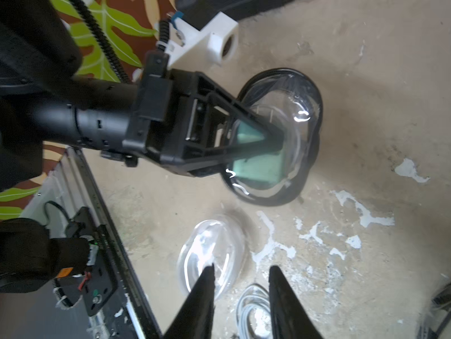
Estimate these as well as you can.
**Question:** Quick one: lateral offset from the jaws to the mint-green plug at column 260, row 167?
**Answer:** 1.6 cm to the right.

**Question:** The black-rimmed pouch at column 296, row 134 is how far from the camera?
A. 33.1 cm
B. 15.5 cm
C. 7.2 cm
**Answer:** B

**Question:** do i go right to grab the black-rimmed pouch at column 296, row 134?
A. Yes
B. No
**Answer:** A

**Question:** In this picture, how far from the camera is the mint-green plug at column 260, row 167?
A. 15.6 cm
B. 6.7 cm
C. 4.4 cm
D. 10.2 cm
**Answer:** A

**Question:** How much do I need to move up or down, in my own frame, to center the gripper on the mint-green plug at column 260, row 167?
**Answer:** 1.9 cm up.

